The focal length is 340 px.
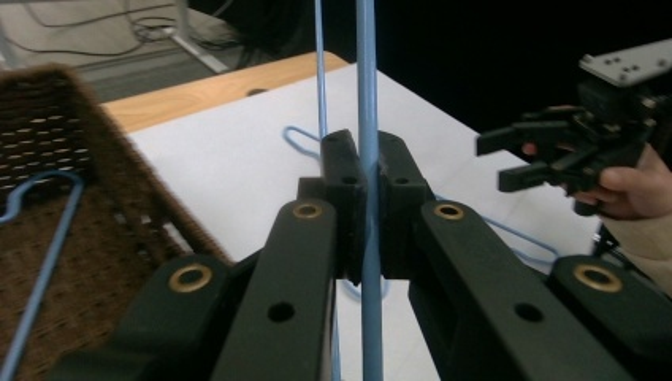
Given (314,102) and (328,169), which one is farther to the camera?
(314,102)

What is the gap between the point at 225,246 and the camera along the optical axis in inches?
13.08

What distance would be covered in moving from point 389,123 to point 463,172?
142 millimetres

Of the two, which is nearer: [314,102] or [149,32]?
[314,102]

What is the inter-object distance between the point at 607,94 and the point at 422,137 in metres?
0.276

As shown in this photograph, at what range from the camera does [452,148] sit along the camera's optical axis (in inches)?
21.82

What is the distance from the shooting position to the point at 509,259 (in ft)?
0.210

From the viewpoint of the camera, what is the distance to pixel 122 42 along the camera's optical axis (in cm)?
170.3

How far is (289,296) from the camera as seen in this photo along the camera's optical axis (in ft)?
0.184

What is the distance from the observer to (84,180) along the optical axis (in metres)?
0.337

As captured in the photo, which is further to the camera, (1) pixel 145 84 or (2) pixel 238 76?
(1) pixel 145 84

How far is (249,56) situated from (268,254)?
1.988 meters

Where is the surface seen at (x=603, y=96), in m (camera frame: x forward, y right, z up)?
(0.300, 0.238, 0.083)

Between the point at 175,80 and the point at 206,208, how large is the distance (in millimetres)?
1472

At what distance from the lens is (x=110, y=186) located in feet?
1.016

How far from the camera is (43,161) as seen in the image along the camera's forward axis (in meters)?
0.309

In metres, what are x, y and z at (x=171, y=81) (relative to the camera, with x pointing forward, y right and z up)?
(1.578, -0.750, 0.499)
